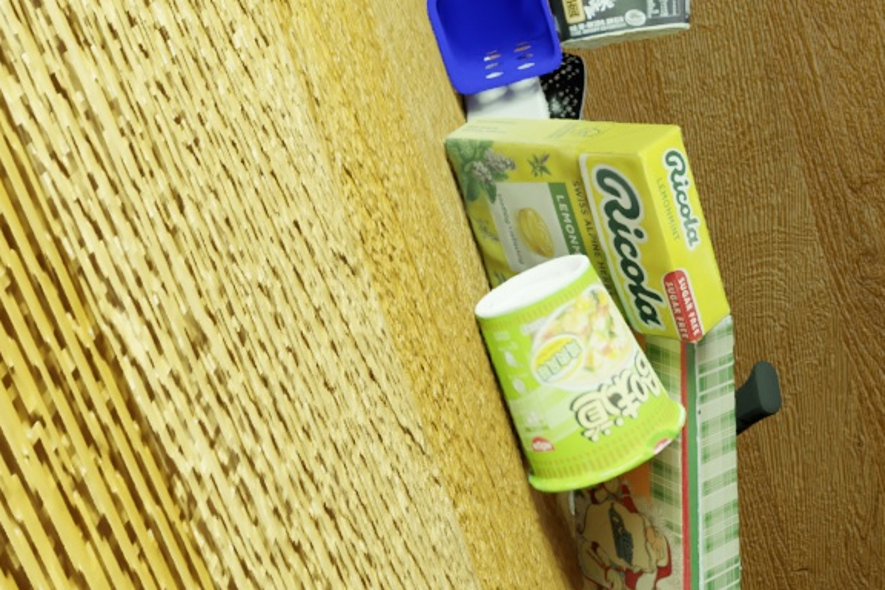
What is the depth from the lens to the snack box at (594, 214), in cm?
83.4
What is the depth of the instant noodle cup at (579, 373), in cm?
79.7
